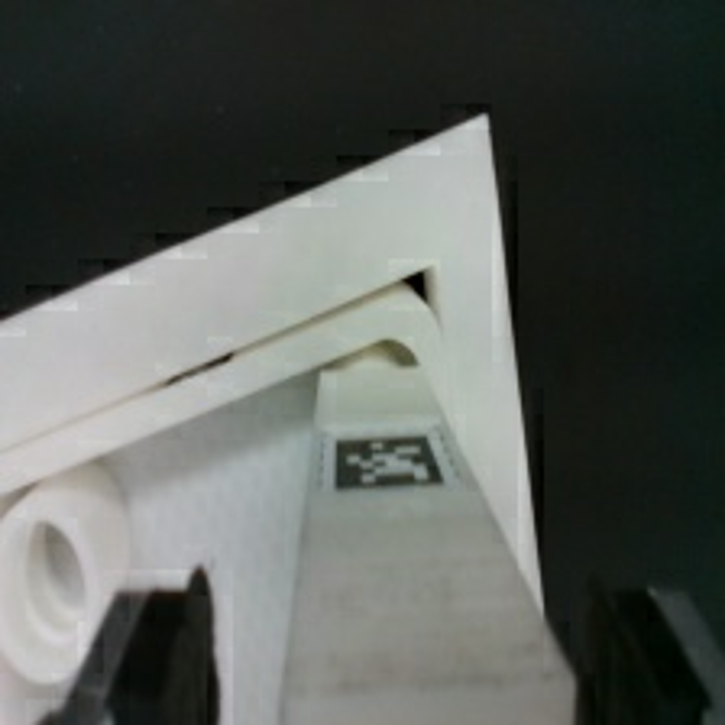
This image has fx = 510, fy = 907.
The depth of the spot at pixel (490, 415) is 15.6 cm.
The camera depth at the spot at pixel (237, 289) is 15.1 cm.
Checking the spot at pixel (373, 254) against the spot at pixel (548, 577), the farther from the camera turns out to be the spot at pixel (548, 577).
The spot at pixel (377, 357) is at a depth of 15.7 cm.
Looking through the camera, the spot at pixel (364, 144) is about 17.4 cm away.
